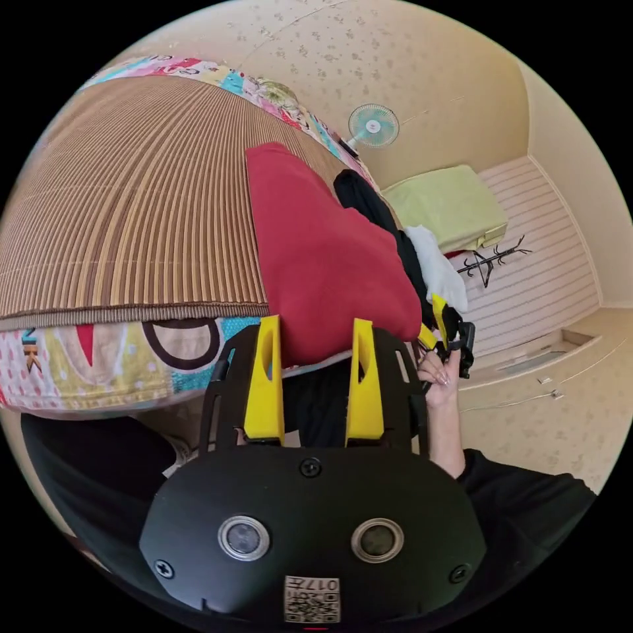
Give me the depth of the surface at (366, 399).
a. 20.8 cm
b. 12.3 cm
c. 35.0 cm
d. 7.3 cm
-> d. 7.3 cm
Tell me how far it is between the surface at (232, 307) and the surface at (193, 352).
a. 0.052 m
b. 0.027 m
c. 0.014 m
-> a. 0.052 m
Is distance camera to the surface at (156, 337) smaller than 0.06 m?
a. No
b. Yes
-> a. No
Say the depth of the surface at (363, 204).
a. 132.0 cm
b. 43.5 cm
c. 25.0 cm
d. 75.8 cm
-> b. 43.5 cm
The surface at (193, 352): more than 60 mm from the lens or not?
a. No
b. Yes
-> b. Yes
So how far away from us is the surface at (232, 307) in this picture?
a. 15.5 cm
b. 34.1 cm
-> a. 15.5 cm
